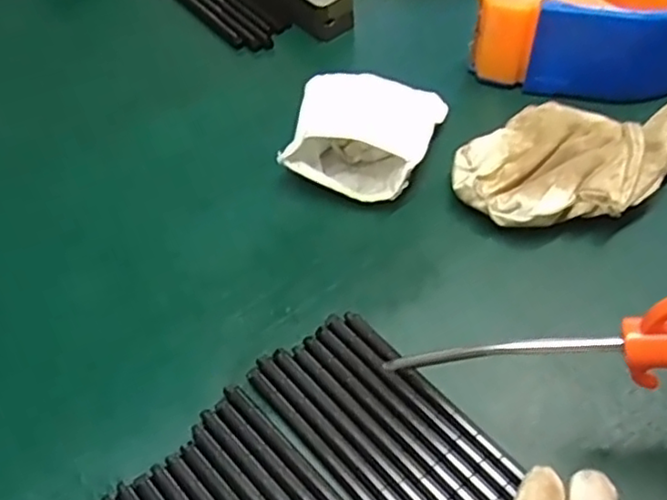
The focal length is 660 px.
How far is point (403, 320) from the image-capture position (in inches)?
13.15

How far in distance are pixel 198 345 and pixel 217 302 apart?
27 mm

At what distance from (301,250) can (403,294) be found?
64 mm

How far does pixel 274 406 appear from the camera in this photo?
0.309 meters

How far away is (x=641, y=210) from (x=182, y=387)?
0.857 feet

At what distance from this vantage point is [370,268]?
14.08 inches

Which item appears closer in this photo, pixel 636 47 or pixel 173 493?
pixel 173 493

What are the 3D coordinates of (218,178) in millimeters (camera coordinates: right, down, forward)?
(-71, -44, 406)

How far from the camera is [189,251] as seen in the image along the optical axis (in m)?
0.375

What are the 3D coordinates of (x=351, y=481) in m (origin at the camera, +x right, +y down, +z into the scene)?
(0.008, 0.101, 0.287)

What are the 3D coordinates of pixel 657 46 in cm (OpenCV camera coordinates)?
(19.6, -12.3, 39.7)

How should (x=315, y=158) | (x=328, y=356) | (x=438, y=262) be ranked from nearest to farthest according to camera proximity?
(x=328, y=356) < (x=438, y=262) < (x=315, y=158)

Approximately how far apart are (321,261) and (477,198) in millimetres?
93

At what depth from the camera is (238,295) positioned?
35.5 centimetres

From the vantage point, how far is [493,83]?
43.7cm

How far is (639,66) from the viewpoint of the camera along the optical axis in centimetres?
40.5

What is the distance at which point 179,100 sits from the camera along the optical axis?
463 millimetres

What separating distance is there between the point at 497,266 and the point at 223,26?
0.280m

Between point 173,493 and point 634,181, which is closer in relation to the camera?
point 173,493

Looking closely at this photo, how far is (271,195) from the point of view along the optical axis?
1.284ft

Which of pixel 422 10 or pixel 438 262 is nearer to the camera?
pixel 438 262

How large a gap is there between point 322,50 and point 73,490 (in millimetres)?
338

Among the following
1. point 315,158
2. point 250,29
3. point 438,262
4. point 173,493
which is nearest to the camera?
point 173,493
